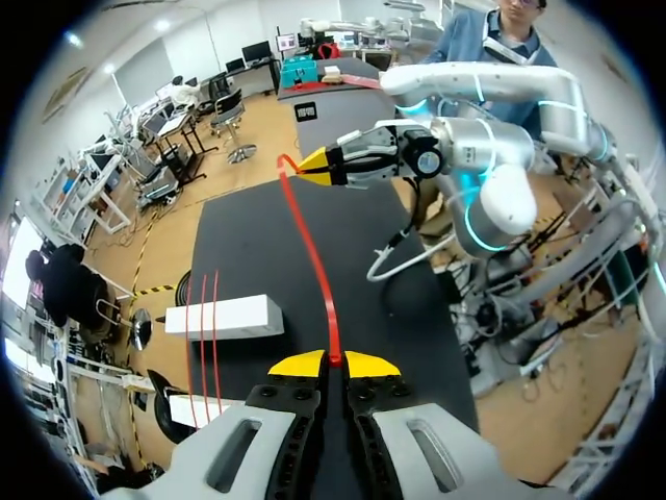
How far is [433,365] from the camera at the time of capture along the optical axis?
0.425m

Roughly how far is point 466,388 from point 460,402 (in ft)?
0.126

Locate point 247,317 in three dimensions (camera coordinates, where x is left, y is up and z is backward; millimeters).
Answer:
(177, -117, -393)

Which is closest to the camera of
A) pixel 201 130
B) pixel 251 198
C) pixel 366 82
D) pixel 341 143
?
pixel 341 143

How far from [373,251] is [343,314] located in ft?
0.601

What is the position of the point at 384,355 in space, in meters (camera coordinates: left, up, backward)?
(-0.103, -0.218, -0.447)

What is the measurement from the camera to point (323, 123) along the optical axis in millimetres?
1468

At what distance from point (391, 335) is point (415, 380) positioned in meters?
0.121

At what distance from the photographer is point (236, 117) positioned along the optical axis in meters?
1.676

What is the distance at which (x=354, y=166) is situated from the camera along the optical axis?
0.860 ft

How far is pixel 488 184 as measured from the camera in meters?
0.252

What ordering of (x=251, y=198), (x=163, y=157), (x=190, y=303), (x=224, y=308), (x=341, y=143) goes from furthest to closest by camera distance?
(x=163, y=157), (x=251, y=198), (x=190, y=303), (x=224, y=308), (x=341, y=143)

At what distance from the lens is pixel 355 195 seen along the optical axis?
679mm

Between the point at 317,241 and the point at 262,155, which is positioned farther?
the point at 262,155

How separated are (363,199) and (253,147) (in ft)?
7.184

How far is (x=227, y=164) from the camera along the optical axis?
2.174 metres

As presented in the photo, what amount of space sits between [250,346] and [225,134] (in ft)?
10.724

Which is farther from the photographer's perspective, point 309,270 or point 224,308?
point 309,270

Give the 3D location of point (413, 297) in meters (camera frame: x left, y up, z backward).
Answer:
(-0.184, -0.097, -0.510)

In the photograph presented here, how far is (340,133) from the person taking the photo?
1574 mm

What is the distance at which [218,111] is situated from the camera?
1492mm

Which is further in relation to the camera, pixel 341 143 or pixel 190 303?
pixel 190 303

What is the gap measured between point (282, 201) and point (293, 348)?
0.454 meters
